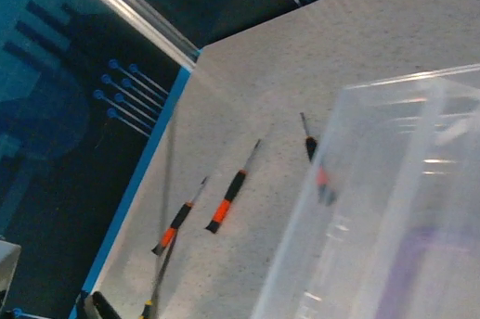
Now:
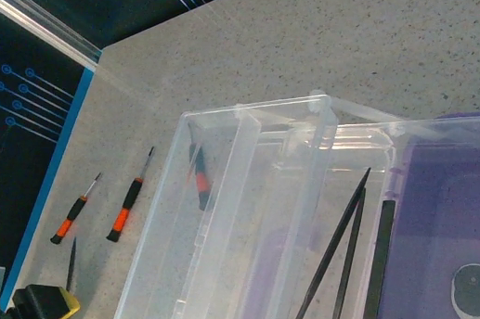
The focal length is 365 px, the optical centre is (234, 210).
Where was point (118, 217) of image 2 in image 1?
[218, 209]
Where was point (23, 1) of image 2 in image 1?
[136, 0]
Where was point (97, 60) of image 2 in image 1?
[195, 59]
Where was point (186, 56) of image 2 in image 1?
[298, 50]
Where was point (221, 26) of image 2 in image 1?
[340, 20]
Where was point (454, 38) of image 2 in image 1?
out of view
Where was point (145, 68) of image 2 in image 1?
[249, 64]
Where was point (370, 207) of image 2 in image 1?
out of view
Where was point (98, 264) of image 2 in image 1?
[194, 255]
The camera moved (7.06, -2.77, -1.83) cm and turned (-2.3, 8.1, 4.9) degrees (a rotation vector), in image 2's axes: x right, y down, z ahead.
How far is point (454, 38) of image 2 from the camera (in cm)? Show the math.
Match in image 1: out of view, so can't triangulate
Depth by eye: about 29.7 cm
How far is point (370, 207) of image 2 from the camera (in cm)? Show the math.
Match in image 1: out of view, so can't triangulate
Depth by eye: about 22.2 cm
